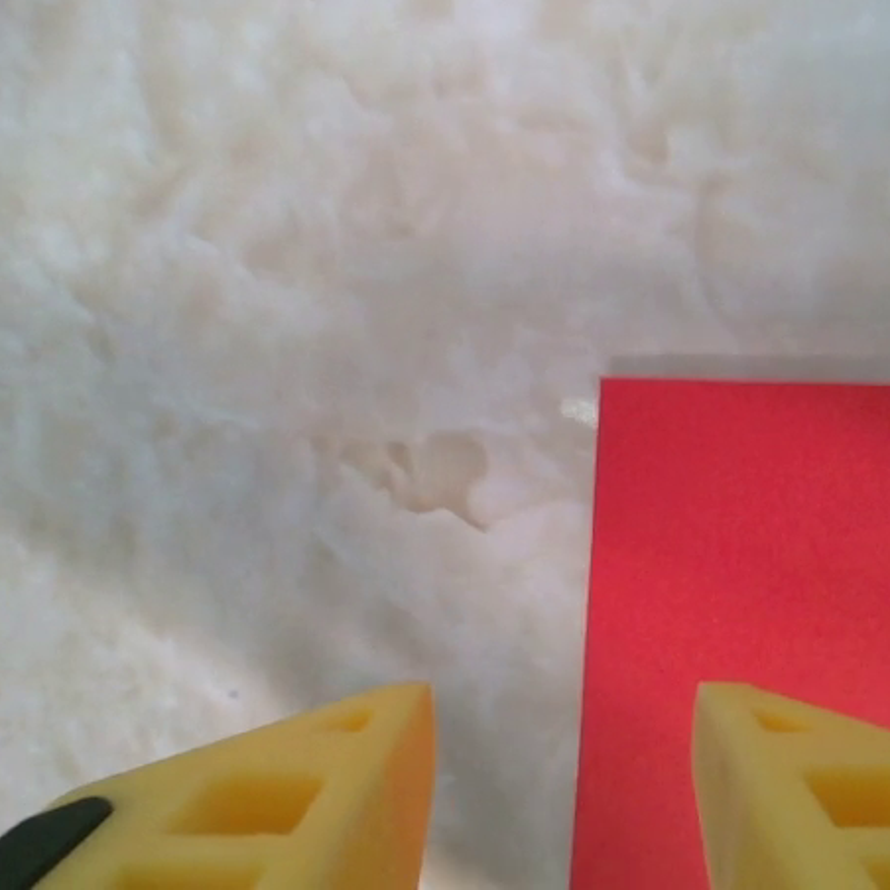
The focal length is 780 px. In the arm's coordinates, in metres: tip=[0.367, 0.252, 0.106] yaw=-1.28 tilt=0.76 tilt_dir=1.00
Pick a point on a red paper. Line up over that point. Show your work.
Red paper: at (812, 544)
Spot straight below the gripper: (787, 618)
Gap right in the image: about 0.006 m
Gap up in the image: about 0.017 m
Image right, in the arm's axes = (cos(yaw), sin(yaw)) = (cos(-1.28), sin(-1.28)) = (0.287, -0.958)
Image up, in the arm's axes = (-sin(yaw), cos(yaw)) = (0.958, 0.287)
Move = gap right * image right + gap up * image up = 0.006 * (0.287, -0.958) + 0.017 * (0.958, 0.287) = (0.018, -0.001) m
Goal = tip + move = (0.367, 0.252) + (0.018, -0.001) = (0.385, 0.251) m
Length of the move = sqrt(0.018^2 + (-0.001)^2) = 0.018 m
Already lined up (within 0.02 m)? 0.018 < 0.02, so yes
